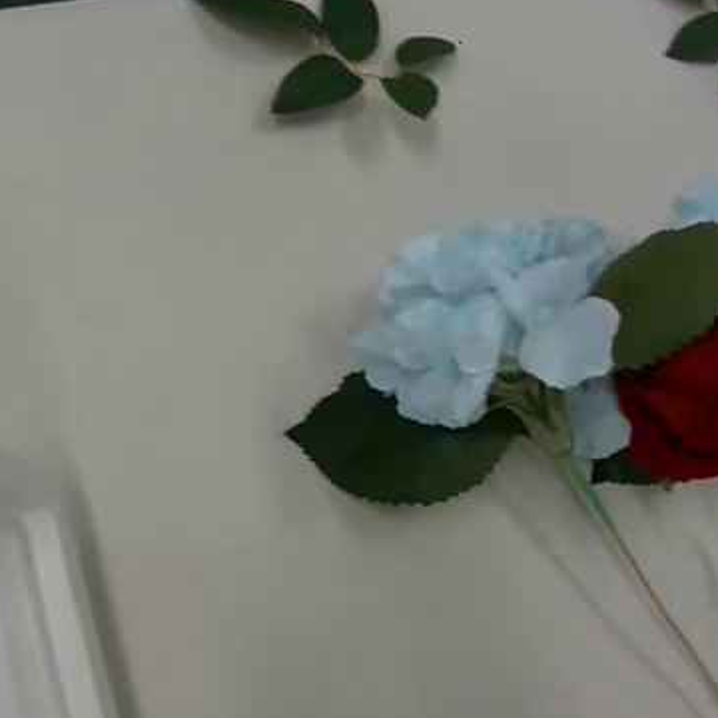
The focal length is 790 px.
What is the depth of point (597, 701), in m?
0.388
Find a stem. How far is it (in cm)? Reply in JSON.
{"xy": [569, 463], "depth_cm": 40.7}
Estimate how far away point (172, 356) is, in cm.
38.0
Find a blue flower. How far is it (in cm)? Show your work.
Location: (449, 318)
Endpoints: (358, 341), (613, 307)
Size in the image = √((613 - 358)² + (341 - 307)²) = 257 px
Physical size ≈ 10.5 cm
Depth = focal length × physical size / size in the image = 790 × 10.5 / 257 = 32.3 cm
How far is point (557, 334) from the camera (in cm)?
30.5
